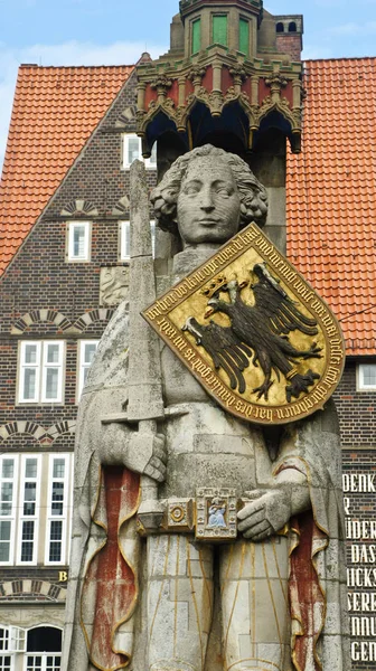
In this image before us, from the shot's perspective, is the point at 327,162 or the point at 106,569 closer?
the point at 106,569

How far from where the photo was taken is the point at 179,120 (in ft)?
32.7

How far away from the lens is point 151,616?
28.4 ft

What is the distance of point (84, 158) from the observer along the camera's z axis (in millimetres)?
27234

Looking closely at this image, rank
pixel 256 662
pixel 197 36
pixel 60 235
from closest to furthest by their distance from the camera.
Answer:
pixel 256 662 → pixel 197 36 → pixel 60 235

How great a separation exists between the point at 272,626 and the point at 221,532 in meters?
0.55

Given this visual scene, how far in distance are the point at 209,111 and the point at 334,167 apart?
1750cm

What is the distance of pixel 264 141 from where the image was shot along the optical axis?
10406 millimetres

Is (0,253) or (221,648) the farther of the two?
(0,253)

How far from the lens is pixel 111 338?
9.45 meters

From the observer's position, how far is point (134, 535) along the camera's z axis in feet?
29.4

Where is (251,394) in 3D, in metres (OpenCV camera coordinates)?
(0.34, 0.32, 9.02)

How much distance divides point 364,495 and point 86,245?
608cm

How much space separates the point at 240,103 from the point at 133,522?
8.79ft

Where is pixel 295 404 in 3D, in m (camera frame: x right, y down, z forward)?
(0.58, 0.37, 9.01)

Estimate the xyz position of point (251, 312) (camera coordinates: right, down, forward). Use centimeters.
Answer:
(35, -13, 921)

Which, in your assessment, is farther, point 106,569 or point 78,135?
point 78,135

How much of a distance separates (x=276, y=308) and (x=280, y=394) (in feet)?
1.68

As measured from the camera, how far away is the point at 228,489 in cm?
871

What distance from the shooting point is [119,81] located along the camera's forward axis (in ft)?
94.4

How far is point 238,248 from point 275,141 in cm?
131

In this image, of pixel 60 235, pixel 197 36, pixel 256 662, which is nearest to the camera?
pixel 256 662

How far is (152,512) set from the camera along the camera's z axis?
8711mm
